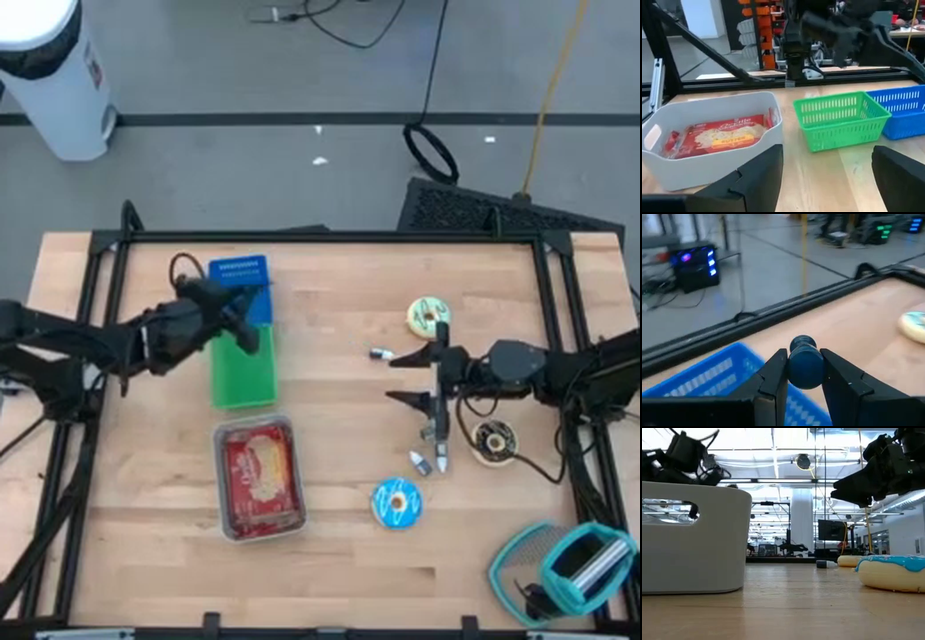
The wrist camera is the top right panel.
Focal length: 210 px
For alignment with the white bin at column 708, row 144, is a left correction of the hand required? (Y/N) Y
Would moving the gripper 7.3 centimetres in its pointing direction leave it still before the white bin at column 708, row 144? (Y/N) Y
